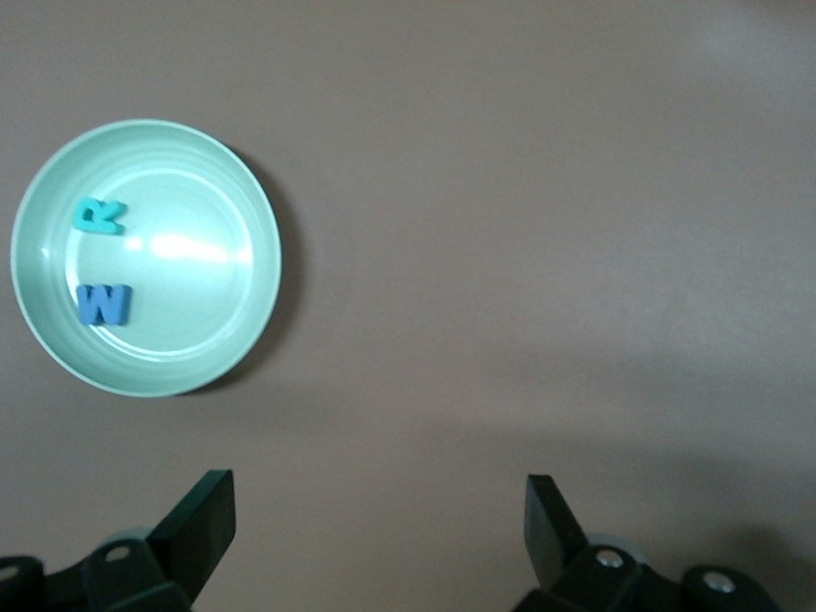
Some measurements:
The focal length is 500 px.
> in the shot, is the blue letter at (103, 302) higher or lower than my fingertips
higher
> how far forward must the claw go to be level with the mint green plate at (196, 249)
~0.217 m
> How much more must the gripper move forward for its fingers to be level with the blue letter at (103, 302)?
~0.210 m
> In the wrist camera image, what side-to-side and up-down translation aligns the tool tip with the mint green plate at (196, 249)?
0.153 m to the left and 0.091 m up
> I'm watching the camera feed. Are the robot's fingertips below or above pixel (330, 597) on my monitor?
above
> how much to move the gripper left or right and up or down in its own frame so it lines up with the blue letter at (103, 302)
0.222 m to the left and 0.050 m up
